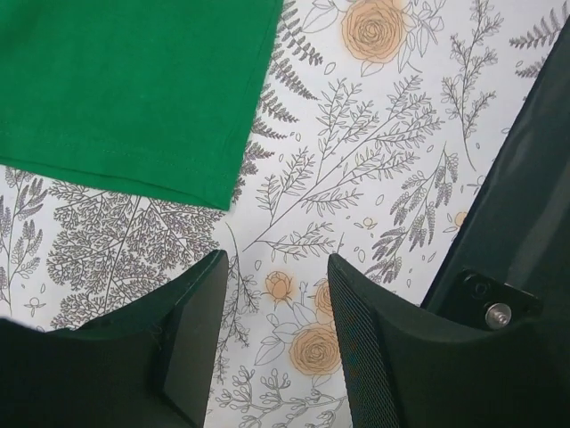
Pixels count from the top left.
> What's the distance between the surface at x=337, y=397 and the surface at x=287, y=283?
Close to 9.6 centimetres.
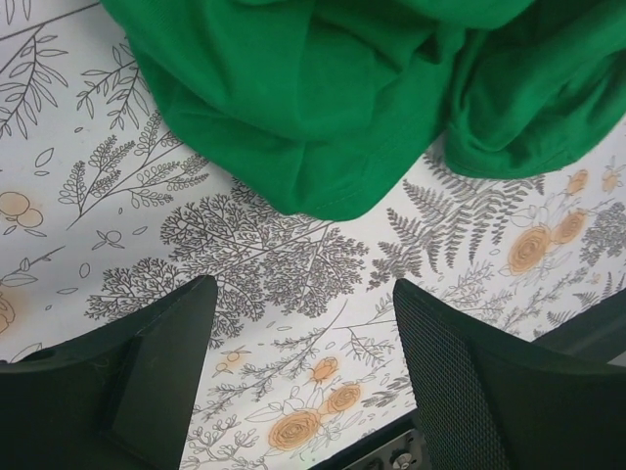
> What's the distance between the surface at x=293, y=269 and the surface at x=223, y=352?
Close to 6.2 centimetres.
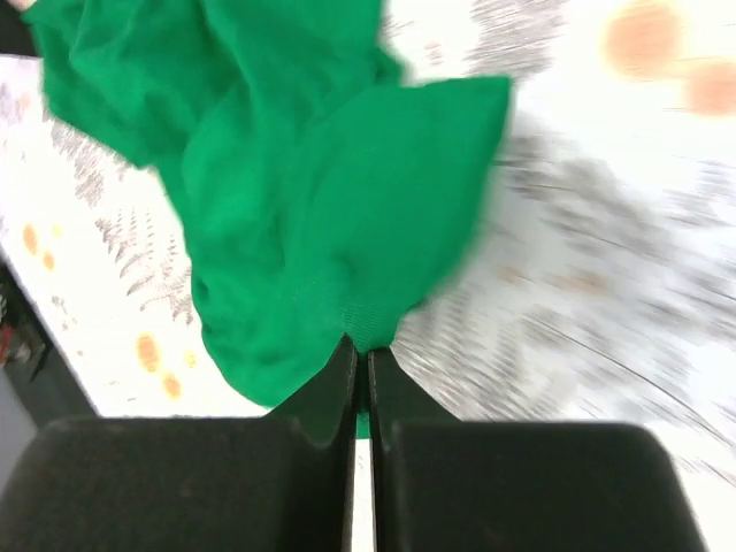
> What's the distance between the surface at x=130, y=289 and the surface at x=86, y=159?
Close to 13.4 centimetres.
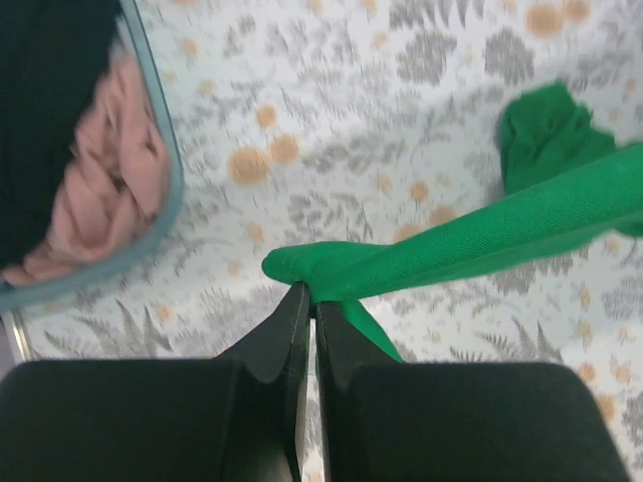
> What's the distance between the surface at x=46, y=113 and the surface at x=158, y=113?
Close to 7.7 centimetres.
